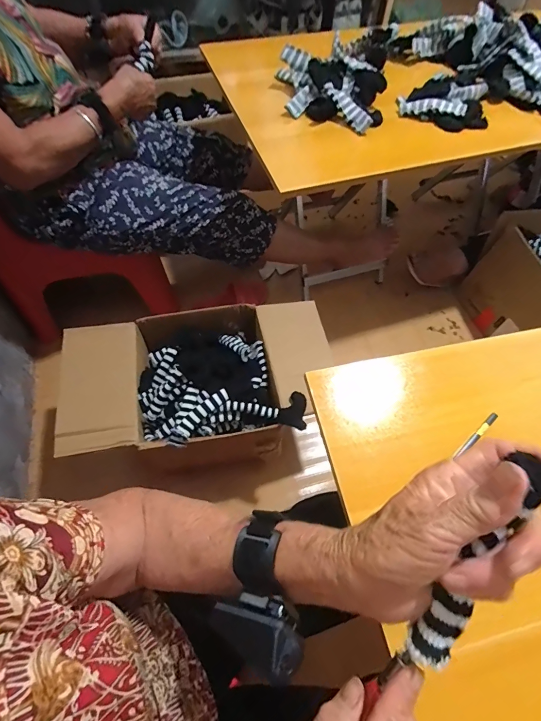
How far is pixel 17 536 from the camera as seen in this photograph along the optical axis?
0.201 meters

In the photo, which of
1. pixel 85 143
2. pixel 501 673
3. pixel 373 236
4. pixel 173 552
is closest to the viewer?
pixel 173 552

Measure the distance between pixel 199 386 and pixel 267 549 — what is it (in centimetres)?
45.6

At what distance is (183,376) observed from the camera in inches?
27.13

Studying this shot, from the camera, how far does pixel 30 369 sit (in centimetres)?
96.2

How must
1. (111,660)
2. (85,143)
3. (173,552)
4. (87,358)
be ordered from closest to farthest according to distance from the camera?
1. (111,660)
2. (173,552)
3. (85,143)
4. (87,358)

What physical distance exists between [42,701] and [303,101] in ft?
3.030

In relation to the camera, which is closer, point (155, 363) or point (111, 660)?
point (111, 660)

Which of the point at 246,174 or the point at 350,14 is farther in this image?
the point at 350,14

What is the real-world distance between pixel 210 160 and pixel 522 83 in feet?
2.459

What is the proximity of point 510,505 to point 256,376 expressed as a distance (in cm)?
58.4

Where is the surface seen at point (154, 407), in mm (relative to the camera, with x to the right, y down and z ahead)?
(-225, 91, 688)

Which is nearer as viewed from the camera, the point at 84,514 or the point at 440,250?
the point at 84,514

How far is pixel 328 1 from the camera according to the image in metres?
1.511

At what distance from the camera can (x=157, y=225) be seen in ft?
2.587

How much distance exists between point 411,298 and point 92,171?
0.971 metres

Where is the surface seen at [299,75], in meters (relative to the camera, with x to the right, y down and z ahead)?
(0.064, -0.622, 0.776)

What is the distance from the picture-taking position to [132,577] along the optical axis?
0.970ft

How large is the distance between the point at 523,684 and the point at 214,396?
52.8cm

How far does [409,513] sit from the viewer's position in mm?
202

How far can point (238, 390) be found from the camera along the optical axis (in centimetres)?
67.5

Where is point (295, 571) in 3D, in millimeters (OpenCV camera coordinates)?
(16, 139, 233)

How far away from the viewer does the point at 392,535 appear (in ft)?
0.653
